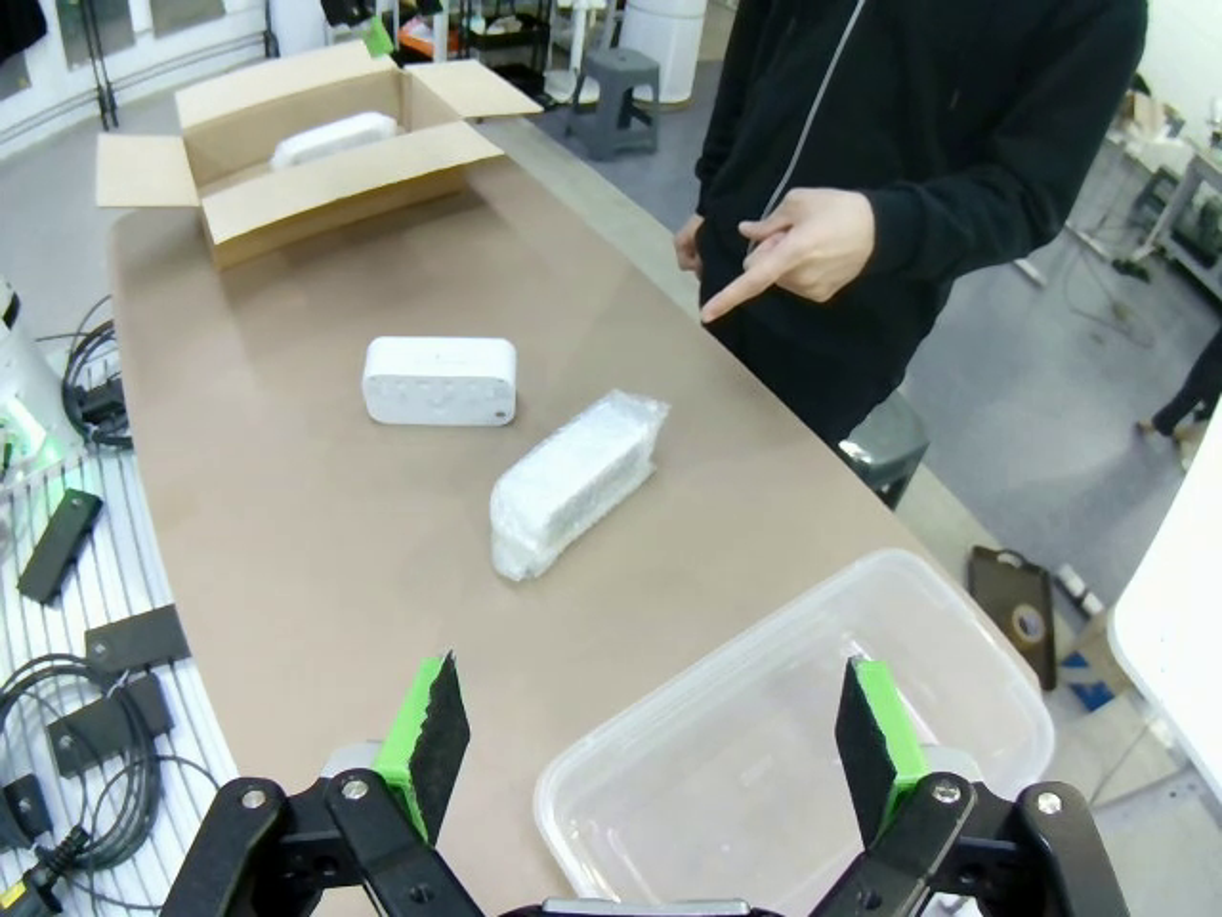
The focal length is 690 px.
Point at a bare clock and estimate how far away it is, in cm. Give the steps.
Location: (442, 383)
Opposite edges: (361, 381), (516, 381)
Size in the image = 516 - 361 = 155 px
Actual size: about 13.6 cm
Depth = focal length * actual size / size in the image = 690 * 13.6 / 155 = 60.5 cm
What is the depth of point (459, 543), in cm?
55.9
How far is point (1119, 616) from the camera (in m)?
0.604
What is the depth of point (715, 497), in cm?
61.8
